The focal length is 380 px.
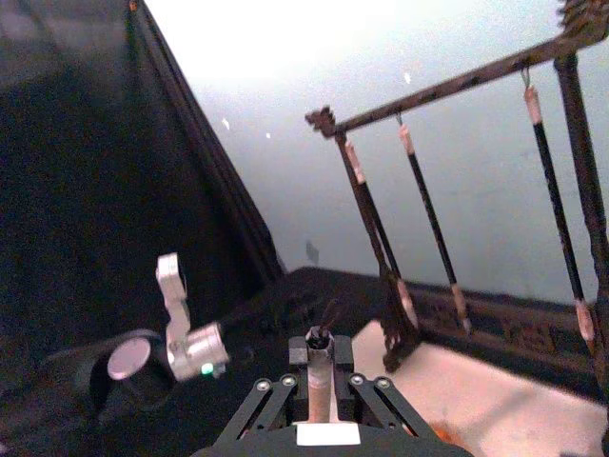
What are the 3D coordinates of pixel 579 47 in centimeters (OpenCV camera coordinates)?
(18.2, -12.0, 24.5)

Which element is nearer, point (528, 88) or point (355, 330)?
point (528, 88)

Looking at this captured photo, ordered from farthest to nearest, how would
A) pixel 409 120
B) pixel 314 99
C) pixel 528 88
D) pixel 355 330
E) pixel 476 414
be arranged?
pixel 314 99
pixel 355 330
pixel 409 120
pixel 476 414
pixel 528 88

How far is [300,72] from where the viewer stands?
0.70 meters

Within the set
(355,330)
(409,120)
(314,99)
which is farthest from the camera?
(314,99)

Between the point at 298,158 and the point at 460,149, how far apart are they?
0.40m

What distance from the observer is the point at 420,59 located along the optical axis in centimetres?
50.7

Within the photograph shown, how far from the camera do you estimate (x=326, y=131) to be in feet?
1.54

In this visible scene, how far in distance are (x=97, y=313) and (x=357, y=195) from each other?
2.531ft

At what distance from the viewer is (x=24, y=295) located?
2.760 ft

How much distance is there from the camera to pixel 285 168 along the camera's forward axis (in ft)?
2.98

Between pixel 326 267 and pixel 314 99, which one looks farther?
pixel 326 267

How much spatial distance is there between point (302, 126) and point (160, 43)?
1.846ft

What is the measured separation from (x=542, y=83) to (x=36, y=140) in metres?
1.00

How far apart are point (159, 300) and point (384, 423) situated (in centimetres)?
99.7

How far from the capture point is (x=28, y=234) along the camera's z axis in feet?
2.79

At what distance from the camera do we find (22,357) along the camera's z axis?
2.736 ft

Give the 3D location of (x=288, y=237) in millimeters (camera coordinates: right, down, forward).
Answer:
(-39, 25, 1081)

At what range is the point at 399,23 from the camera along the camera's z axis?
506mm

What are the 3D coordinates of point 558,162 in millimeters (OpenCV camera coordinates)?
(302, -79, 438)

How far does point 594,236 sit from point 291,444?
306 mm

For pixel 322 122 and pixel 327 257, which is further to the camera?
pixel 327 257

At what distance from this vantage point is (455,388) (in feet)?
1.49
